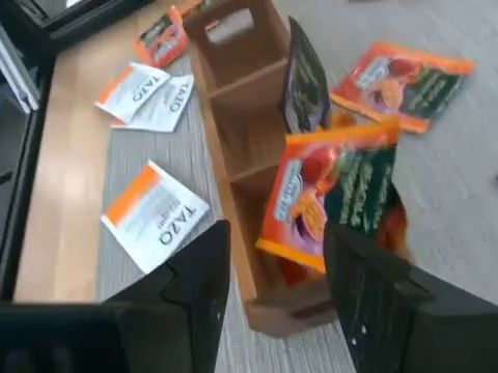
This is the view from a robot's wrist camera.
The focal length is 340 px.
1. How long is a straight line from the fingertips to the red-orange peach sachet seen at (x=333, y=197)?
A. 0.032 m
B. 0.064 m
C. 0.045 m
C
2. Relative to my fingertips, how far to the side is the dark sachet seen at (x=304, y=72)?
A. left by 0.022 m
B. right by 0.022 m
B
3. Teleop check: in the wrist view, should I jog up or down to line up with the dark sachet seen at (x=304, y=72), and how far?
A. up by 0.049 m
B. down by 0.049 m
A
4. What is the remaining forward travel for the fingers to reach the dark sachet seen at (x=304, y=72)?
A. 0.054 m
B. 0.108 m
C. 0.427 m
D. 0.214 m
B
